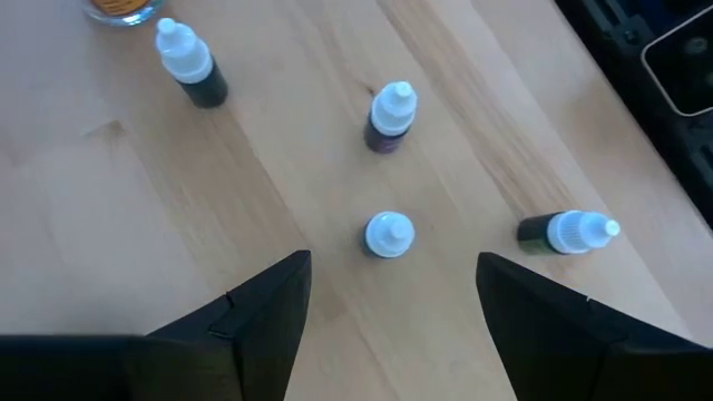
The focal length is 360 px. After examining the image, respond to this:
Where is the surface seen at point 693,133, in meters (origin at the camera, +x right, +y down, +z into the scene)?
(0.179, -0.038, 0.192)

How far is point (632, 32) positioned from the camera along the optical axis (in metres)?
0.198

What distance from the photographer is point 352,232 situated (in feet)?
0.557

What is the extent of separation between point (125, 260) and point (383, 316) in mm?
117

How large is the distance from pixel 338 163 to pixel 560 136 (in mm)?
119

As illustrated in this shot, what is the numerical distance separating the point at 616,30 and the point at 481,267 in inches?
7.26

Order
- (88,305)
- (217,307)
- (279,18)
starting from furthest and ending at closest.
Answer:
(279,18), (88,305), (217,307)

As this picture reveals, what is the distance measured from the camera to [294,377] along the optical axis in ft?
0.515

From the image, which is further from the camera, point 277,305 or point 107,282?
point 107,282

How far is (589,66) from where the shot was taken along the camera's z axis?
0.200 meters

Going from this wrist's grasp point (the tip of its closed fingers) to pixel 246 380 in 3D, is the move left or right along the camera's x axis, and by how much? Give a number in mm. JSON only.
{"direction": "left", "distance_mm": 30}

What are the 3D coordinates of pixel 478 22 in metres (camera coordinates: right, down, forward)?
(0.065, -0.099, 0.196)

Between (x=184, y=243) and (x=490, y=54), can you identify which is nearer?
(x=184, y=243)

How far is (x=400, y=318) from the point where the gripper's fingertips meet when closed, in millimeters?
66

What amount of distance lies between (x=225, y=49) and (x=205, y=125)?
0.040 meters

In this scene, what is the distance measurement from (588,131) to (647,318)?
10.0 cm

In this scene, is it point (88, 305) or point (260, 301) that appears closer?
point (260, 301)

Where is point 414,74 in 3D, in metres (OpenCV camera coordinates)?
(0.029, -0.067, 0.186)

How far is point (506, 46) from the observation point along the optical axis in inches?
7.69

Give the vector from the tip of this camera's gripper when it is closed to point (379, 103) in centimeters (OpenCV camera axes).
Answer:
(-0.2, -5.9, 3.2)

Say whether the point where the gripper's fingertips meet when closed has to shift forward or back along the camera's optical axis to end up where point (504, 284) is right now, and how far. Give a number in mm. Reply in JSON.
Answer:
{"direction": "back", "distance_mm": 21}

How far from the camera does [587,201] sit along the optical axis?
0.186 meters

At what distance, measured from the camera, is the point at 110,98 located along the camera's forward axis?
0.547ft

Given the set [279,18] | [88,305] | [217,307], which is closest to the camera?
[217,307]

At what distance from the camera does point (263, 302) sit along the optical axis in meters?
0.071

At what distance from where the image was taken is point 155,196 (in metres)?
0.162

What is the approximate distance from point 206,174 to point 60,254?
0.228 ft
